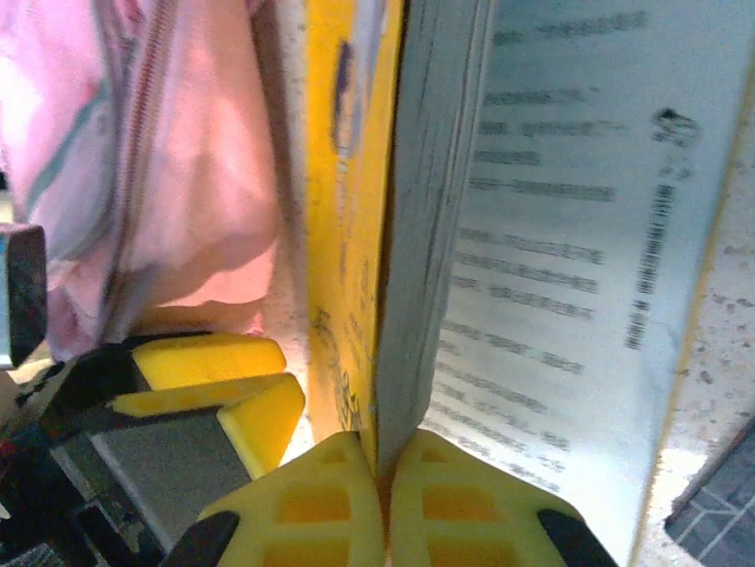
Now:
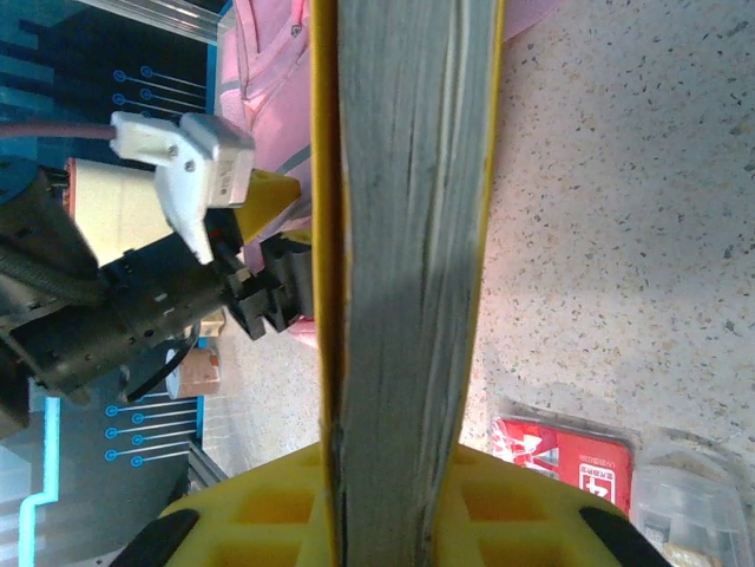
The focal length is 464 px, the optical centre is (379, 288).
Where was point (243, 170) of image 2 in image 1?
moved
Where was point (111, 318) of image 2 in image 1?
moved
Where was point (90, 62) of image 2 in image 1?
out of view
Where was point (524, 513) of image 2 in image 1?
on the gripper
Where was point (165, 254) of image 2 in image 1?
moved
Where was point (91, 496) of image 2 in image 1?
out of view
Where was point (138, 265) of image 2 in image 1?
moved
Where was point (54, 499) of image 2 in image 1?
out of view
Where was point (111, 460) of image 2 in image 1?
out of view
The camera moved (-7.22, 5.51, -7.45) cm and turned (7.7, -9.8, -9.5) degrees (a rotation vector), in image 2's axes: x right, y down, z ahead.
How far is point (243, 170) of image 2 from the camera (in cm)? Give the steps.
Same point in image 1: it moved, so can't triangulate
Depth by eye ~ 25.7 cm
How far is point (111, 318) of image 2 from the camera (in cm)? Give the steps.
Same point in image 1: it moved, so can't triangulate
Depth by eye ~ 25.6 cm
